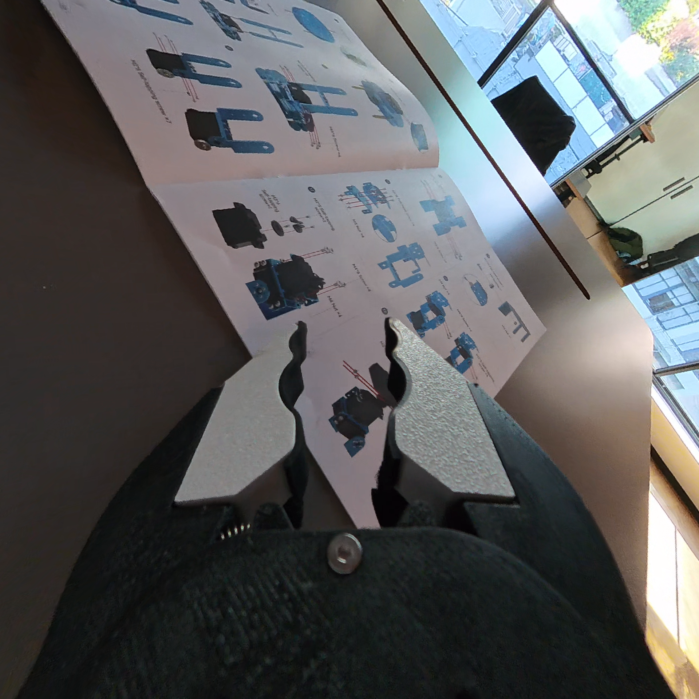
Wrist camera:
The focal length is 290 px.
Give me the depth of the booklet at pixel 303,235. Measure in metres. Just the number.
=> 0.184
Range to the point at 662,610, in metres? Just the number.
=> 2.266
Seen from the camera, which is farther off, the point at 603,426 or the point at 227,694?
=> point at 603,426
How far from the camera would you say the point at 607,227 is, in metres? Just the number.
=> 3.200
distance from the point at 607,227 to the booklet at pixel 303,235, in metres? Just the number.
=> 4.329
